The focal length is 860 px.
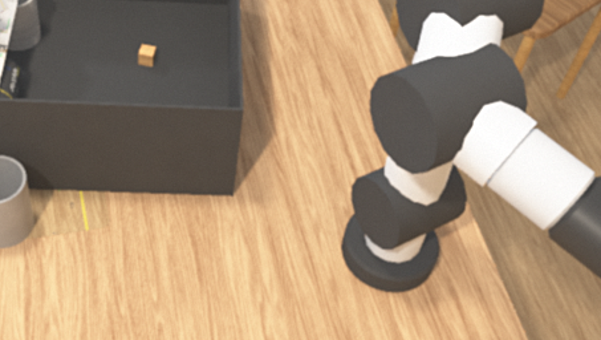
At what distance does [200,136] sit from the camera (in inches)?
42.18

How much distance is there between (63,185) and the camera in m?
1.13

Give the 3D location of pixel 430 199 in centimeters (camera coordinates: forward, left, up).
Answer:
(100.5, -14.9, -3.5)

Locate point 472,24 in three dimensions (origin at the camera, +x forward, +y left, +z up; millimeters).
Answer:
(783, -153, 130)

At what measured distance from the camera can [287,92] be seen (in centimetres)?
131.1

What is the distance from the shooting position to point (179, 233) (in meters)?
1.12

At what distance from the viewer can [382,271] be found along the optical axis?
108.2 centimetres

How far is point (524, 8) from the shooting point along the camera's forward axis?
81.6 centimetres

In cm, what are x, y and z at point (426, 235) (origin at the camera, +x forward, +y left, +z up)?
(112.7, -16.2, -8.5)

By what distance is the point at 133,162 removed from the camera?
1.10 meters

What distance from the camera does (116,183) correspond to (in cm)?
113.3

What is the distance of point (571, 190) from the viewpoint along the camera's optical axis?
0.73 meters
